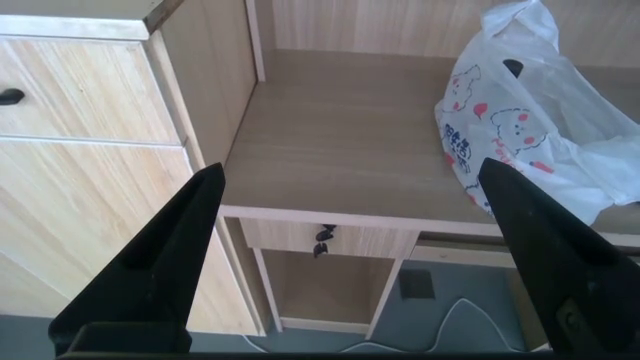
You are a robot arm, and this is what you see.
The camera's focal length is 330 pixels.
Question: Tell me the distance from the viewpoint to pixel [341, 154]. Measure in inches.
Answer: Its depth is about 21.1 inches.

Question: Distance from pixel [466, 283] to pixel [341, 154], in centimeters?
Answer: I get 82.2 centimeters.

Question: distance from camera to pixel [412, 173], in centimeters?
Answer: The camera is 51.0 centimeters from pixel [412, 173].

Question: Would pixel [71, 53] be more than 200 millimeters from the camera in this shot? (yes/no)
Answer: yes

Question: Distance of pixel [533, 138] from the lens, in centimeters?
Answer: About 38.2 centimeters.

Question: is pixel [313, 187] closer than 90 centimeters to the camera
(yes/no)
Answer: yes

